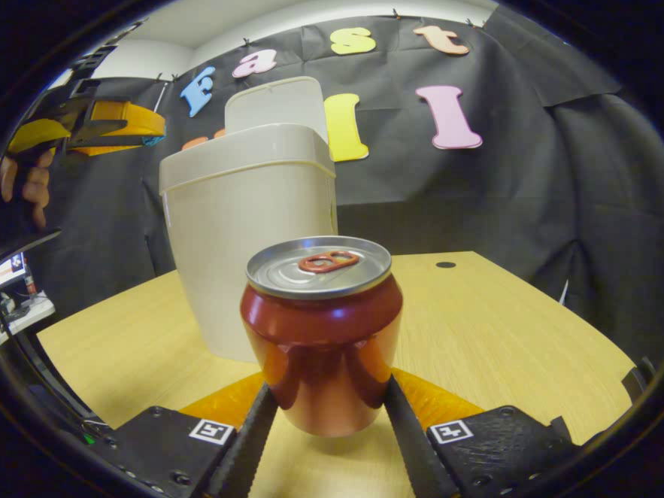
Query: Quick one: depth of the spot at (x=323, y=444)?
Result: 134mm
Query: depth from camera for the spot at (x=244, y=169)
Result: 206mm
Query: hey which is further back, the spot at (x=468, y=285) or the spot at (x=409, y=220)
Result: The spot at (x=409, y=220)
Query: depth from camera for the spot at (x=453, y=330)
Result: 283mm
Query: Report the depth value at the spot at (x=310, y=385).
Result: 76mm
